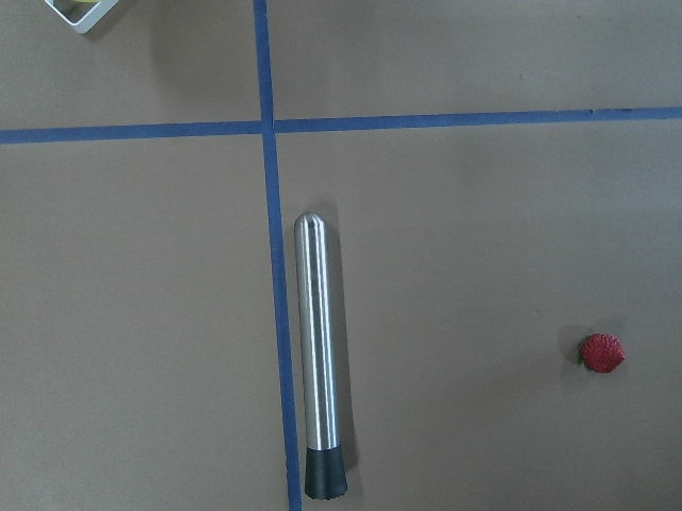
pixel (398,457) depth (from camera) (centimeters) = 39.2
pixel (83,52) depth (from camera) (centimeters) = 35.9
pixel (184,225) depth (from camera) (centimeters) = 37.0
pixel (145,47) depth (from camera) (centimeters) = 36.5
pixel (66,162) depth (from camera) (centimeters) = 35.9
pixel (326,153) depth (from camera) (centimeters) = 38.3
